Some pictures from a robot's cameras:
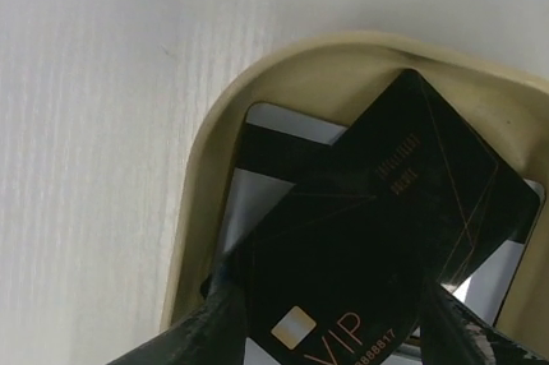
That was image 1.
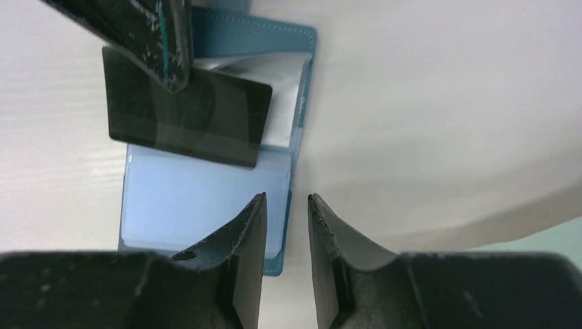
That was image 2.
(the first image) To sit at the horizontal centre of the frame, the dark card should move left.
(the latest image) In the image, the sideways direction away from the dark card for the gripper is right.
